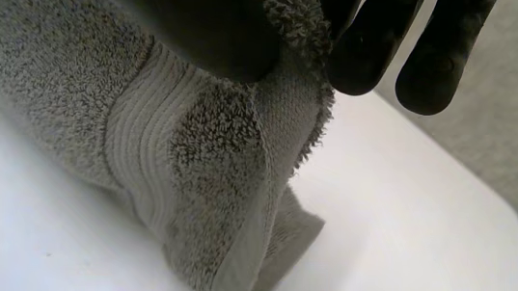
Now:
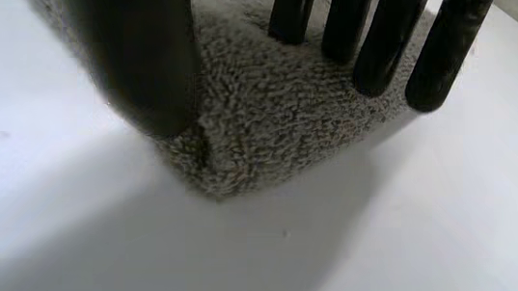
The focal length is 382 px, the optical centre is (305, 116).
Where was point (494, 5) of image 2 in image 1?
hidden
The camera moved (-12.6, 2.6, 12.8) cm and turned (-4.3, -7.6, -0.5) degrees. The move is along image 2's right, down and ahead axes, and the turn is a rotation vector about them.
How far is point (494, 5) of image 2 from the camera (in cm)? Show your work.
In image 1: hidden, so can't triangulate
Estimated depth ≈ 61.3 cm
